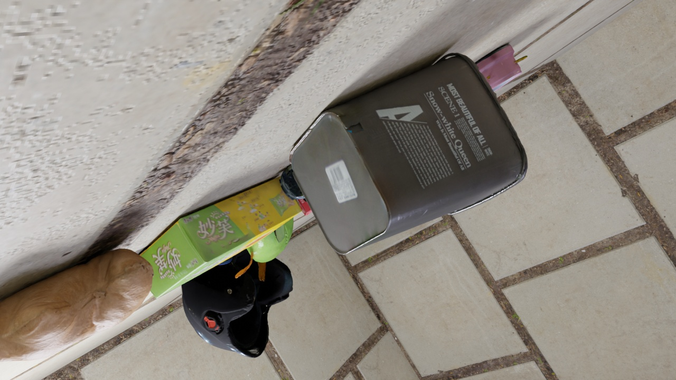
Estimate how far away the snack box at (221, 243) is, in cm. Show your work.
Endpoints: (153, 270), (300, 208)
Real size ≈ 24.3 cm
Size in pixels = √((300 − 153)² + (270 − 208)²) = 160 px
Focal length ≈ 480 px
Distance = focal length × real size ÷ size in pixels = 480 × 24.3 ÷ 160 = 72.9 cm
